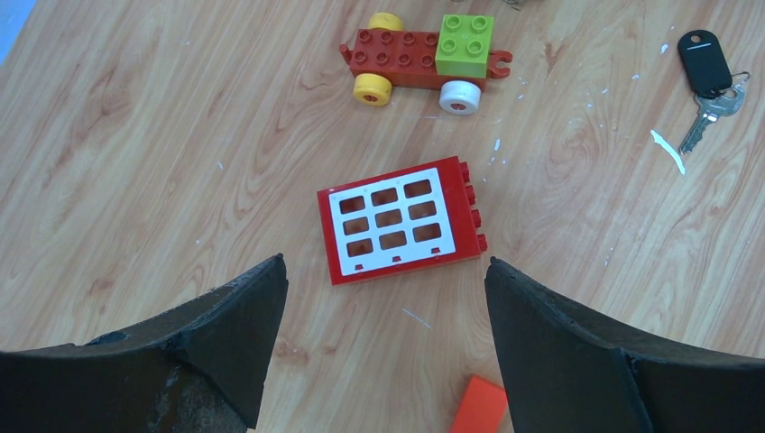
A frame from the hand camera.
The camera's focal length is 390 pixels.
Pushed sideways the short way to the frame's border, which border does the black tag at [702, 58] hit, right or left?
Answer: right
To tow the black tag at [702, 58] toward the nearer side edge of the picture, do you pull it right?
Answer: yes
If the photo were rotated 90 degrees counterclockwise, would the key at [718, 107] appear above or below the toy car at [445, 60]?
Answer: above
If the column index for the key at [718, 107] were accidentally copied from the toy car, would it be too large or too small, with columns numbered left to right?
Answer: too small
